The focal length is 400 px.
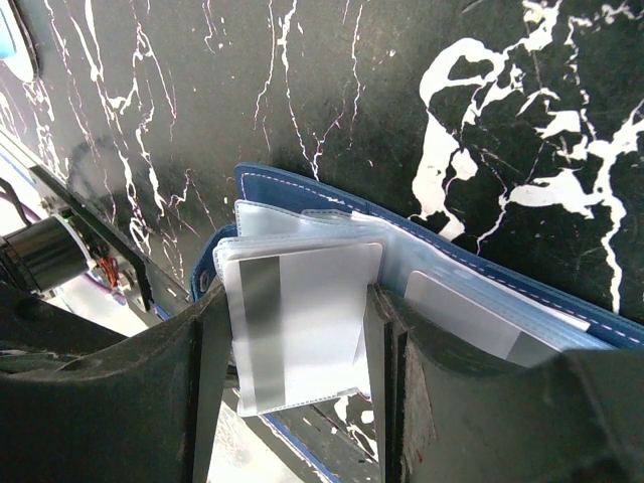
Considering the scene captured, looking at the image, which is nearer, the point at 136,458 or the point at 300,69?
the point at 136,458

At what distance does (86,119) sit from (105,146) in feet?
0.07

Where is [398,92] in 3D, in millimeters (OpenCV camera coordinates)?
(21, -43, 110)

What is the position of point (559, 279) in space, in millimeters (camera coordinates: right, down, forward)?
(64, 9, 106)

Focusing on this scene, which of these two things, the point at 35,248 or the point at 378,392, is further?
the point at 35,248

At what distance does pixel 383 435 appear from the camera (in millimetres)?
117

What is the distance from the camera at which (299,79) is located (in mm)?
131

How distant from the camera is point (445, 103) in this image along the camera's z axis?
103 millimetres

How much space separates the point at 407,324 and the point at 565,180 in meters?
0.05

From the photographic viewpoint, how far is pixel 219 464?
547 mm

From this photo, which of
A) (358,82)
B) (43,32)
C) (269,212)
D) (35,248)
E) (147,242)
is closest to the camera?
(358,82)

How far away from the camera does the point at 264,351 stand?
148mm

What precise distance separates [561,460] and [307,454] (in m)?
0.29

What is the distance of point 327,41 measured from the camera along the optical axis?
0.384 feet

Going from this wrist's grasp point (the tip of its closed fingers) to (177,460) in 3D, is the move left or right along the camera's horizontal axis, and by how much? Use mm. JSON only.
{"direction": "left", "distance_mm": 24}

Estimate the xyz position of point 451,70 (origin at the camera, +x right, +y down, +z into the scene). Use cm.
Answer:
(3.2, -4.4, 9.8)

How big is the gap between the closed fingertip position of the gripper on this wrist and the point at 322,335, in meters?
0.02

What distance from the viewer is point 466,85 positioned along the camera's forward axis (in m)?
0.10

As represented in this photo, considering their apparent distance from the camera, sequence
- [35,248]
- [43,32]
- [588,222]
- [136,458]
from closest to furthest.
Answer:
[136,458] → [588,222] → [43,32] → [35,248]

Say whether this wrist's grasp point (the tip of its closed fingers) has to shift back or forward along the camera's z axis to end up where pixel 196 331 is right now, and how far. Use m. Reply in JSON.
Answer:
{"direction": "back", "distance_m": 0.049}

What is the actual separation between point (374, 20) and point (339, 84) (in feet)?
0.07

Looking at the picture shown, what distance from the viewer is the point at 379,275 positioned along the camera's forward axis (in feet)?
0.46

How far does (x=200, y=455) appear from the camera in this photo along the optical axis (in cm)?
10.4

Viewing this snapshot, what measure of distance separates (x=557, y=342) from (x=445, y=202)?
0.05 meters

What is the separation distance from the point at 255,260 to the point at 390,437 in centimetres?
6.6

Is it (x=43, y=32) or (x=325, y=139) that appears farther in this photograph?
(x=43, y=32)

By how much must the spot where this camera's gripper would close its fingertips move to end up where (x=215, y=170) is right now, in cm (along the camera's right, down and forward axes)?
(-4.3, -5.2, 4.0)
